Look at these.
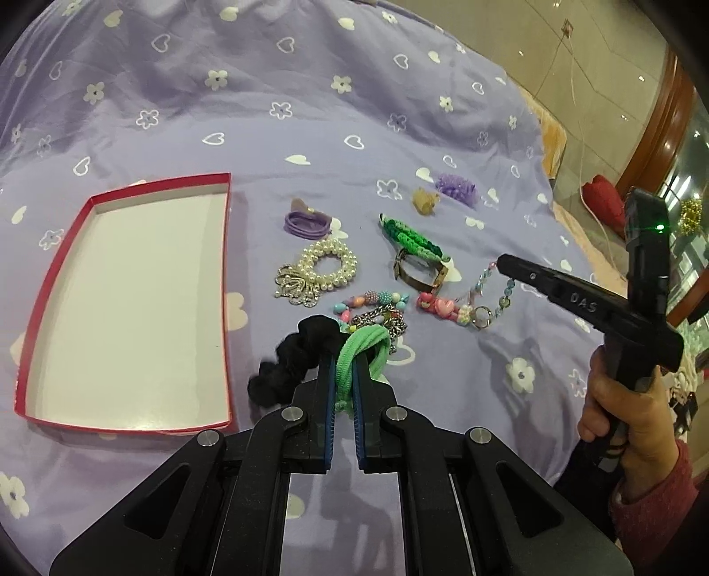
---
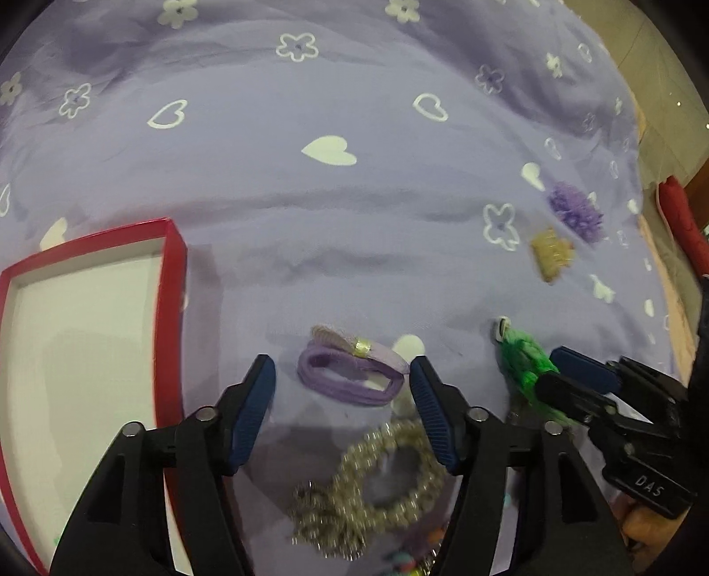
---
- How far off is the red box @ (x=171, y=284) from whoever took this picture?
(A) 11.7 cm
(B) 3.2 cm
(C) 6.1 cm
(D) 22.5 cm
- A
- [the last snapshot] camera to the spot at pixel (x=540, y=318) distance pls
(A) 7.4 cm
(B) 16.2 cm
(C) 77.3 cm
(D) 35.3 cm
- B
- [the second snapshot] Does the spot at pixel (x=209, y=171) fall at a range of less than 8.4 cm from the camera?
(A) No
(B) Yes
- A
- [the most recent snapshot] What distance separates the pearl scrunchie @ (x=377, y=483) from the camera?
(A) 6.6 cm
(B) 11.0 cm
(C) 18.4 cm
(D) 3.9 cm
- B
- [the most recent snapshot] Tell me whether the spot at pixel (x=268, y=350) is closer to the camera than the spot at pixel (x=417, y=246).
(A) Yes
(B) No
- A
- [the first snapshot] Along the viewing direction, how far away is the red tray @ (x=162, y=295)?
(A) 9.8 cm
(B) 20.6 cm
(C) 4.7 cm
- B
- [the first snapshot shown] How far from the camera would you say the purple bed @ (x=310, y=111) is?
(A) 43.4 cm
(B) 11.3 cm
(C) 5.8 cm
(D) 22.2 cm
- A
